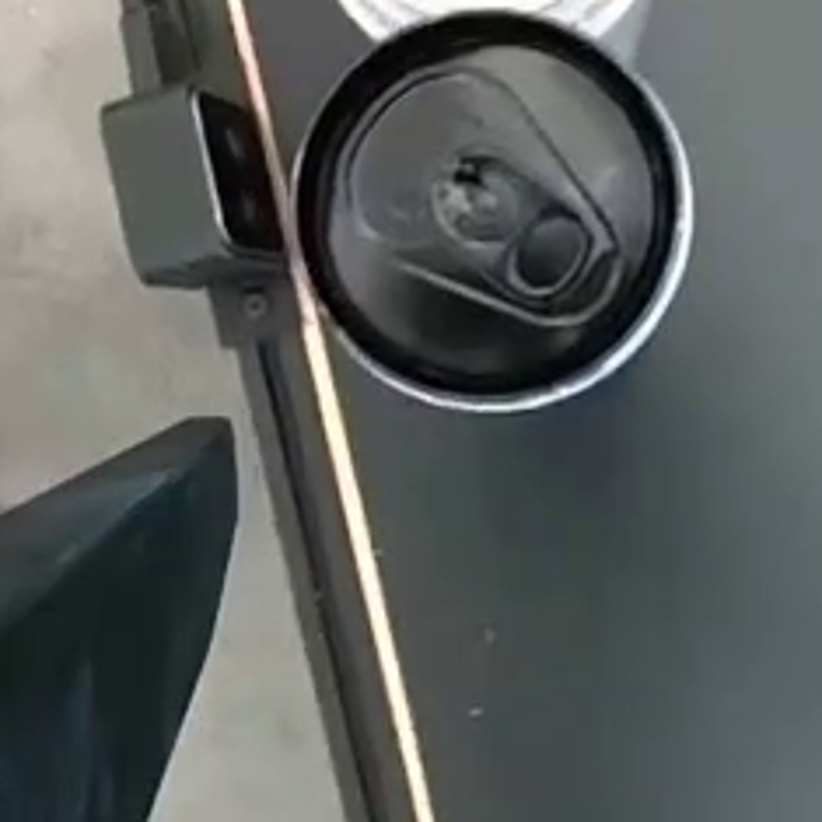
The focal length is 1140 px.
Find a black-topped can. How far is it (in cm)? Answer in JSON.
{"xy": [494, 180], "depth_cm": 15.5}
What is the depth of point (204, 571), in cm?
9.5
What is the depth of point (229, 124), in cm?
29.6
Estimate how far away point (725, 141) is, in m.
0.31
